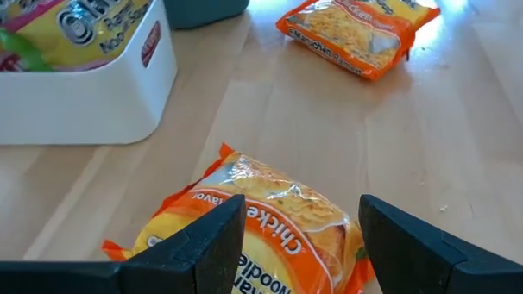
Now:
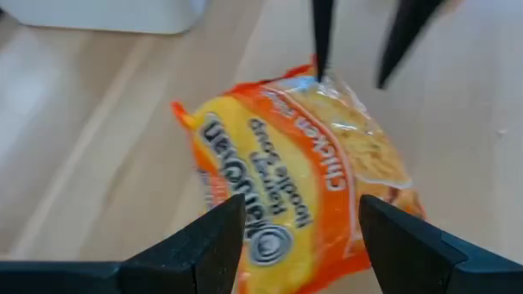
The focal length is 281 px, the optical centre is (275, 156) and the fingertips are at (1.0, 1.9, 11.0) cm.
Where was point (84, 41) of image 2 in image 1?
[38, 157]
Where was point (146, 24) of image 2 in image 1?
[101, 138]
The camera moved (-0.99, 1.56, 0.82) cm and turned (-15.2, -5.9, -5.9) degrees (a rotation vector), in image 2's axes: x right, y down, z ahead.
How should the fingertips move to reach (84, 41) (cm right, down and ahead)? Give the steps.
In image 1: (38, 157)
Lens distortion: small, but the shift is too small to rely on once the turn is undone
Depth ≈ 24.5 cm
Right of the camera ≈ -16.9 cm
Down from the camera ≈ -10.2 cm
From the fingertips = (right, down, depth) - fingertips = (-16.9, -10.2, 24.5) - (1.0, 1.9, 11.0) = (-17.9, -12.1, 13.5) cm
Between the fingers? no
